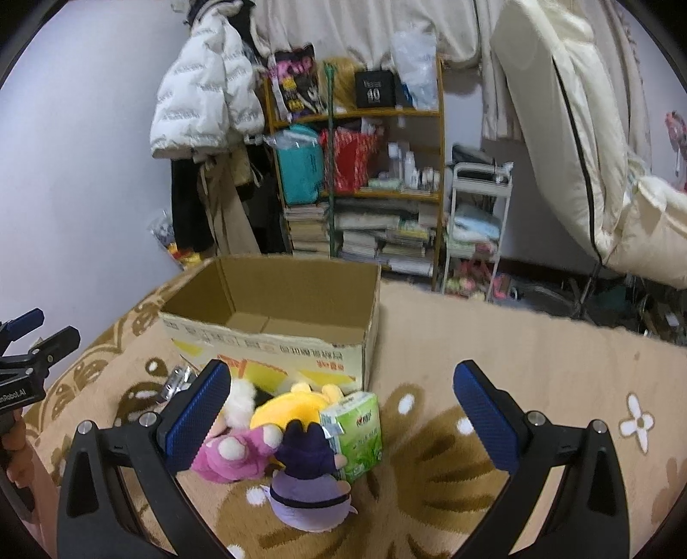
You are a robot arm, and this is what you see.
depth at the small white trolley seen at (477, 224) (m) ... 0.814
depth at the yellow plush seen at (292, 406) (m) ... 0.219
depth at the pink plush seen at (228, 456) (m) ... 0.152
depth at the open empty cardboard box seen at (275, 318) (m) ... 0.413
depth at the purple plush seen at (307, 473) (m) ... 0.170
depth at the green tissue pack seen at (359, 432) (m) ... 0.196
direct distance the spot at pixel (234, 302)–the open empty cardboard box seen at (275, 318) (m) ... 0.077
